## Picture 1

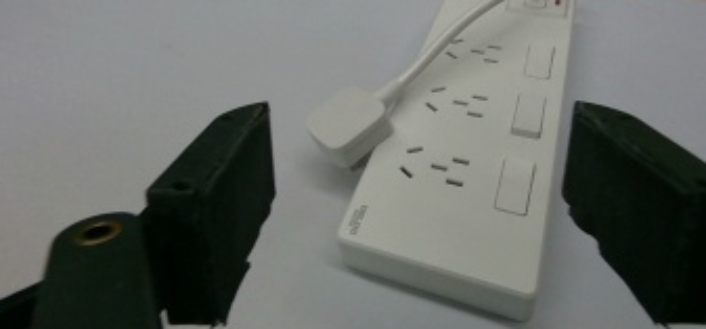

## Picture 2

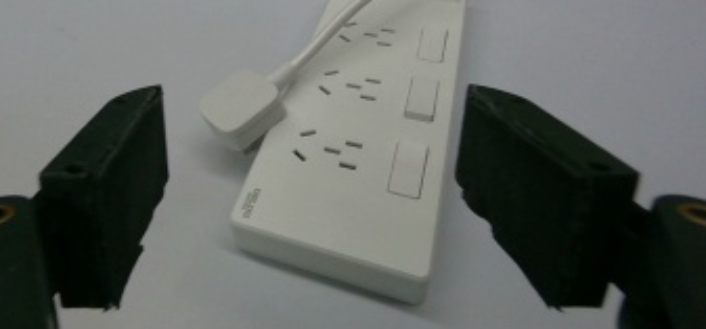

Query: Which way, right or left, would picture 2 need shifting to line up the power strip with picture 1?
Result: Right
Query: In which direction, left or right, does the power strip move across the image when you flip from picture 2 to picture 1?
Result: Right
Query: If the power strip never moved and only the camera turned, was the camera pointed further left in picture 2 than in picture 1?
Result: No
